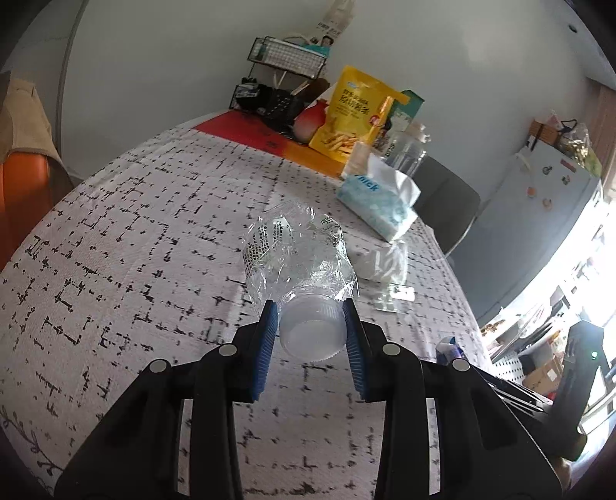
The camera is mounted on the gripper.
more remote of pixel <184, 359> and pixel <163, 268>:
pixel <163, 268>
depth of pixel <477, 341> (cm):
30.7
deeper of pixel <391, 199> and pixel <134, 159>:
pixel <391, 199>
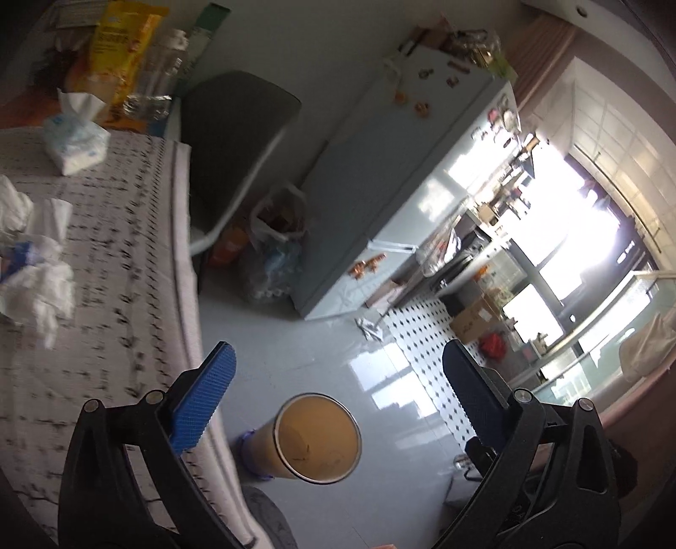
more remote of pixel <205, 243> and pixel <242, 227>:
pixel <242, 227>
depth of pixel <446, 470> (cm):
109.5
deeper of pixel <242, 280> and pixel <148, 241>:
pixel <242, 280>
